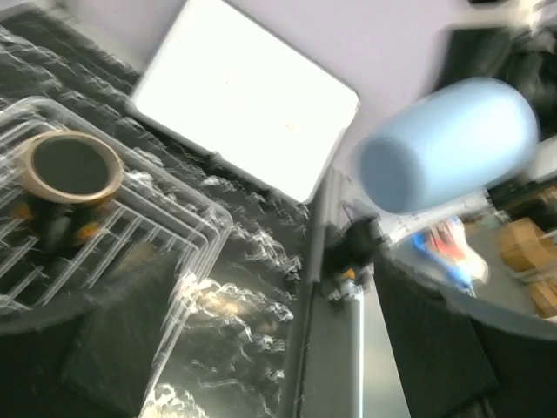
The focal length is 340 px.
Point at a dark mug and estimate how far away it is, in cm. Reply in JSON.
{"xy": [70, 167], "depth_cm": 39.4}
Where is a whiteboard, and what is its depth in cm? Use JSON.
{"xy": [244, 113], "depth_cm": 71.1}
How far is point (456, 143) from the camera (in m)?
0.199
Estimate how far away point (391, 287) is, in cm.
12.7
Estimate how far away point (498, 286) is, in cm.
311.9
